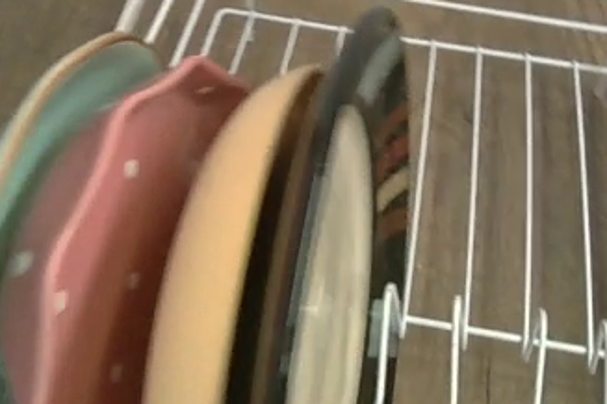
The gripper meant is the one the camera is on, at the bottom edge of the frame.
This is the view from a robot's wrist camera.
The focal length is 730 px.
### Would you say the pink plate near 77,297 is less than 8 inches from the gripper's fingertips?
Yes.

### How far forward of the tool tip is the petal-patterned plate near 110,65, along the tool axis? Roughly is fine. Answer in a sentence.
The approach-axis offset between the TCP and the petal-patterned plate near 110,65 is 6 inches.

### Is the gripper lined up with the petal-patterned plate near 110,65 to within 2 inches?
No.

